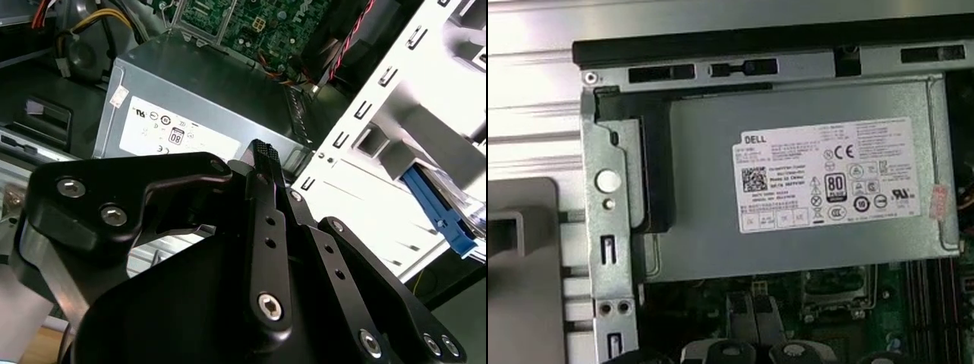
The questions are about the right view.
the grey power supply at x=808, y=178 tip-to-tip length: 0.12 m.
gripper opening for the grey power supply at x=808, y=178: 0.08 m.
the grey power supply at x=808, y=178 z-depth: 0.22 m.
